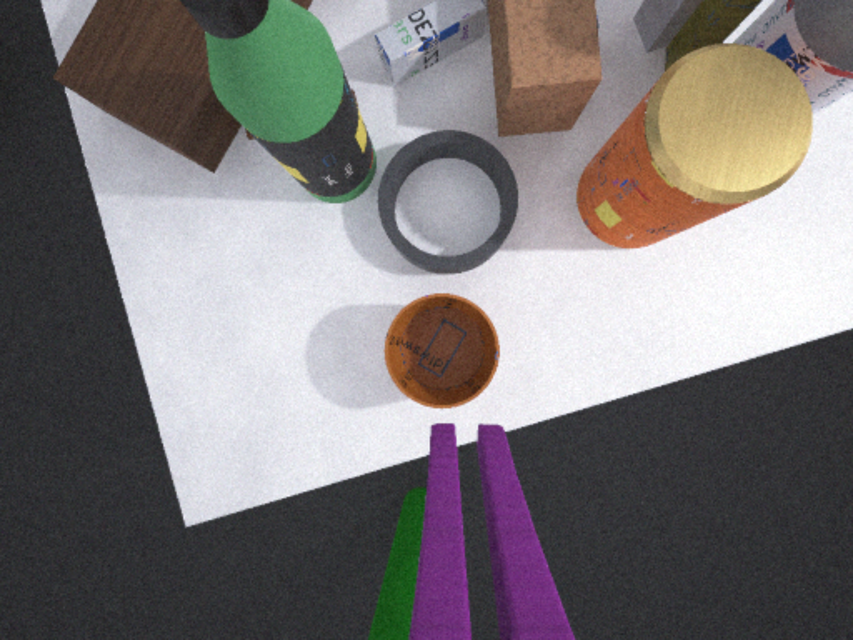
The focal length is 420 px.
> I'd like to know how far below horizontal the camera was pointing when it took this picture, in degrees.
87 deg.
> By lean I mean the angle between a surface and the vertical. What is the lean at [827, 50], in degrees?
0 deg.
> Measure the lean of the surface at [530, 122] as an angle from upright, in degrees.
0 deg.
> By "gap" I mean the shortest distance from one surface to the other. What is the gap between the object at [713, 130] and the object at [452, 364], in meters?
0.097 meters.
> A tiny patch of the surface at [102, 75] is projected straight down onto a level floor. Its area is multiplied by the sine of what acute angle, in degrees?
90 deg.
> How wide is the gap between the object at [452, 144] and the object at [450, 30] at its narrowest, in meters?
0.052 meters.
